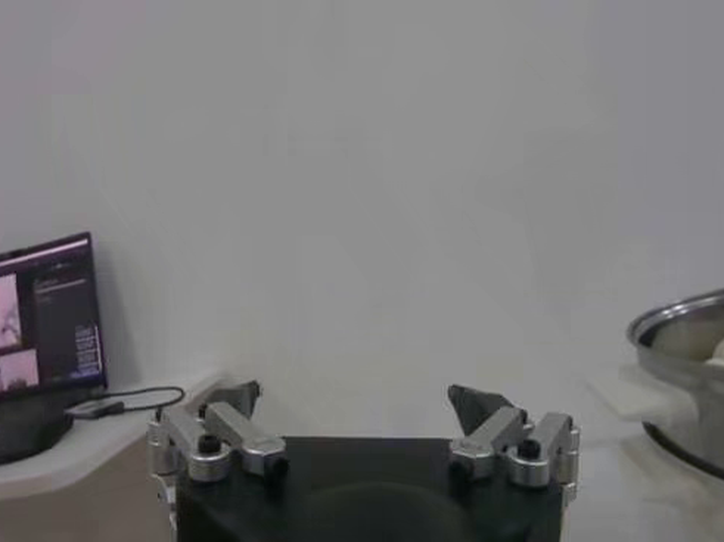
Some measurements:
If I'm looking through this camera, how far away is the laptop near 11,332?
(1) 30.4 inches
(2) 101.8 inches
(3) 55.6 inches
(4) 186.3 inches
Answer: (1) 30.4 inches
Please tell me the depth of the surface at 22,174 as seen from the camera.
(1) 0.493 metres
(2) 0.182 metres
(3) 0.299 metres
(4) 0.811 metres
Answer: (4) 0.811 metres
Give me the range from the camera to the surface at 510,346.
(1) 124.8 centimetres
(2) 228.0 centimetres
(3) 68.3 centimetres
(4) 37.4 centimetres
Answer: (3) 68.3 centimetres
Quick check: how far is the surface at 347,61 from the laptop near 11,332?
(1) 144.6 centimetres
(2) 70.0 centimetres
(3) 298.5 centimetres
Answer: (2) 70.0 centimetres
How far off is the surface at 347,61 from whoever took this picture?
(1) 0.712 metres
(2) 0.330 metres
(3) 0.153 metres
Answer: (1) 0.712 metres
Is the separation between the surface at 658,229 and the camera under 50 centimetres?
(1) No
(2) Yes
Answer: (1) No
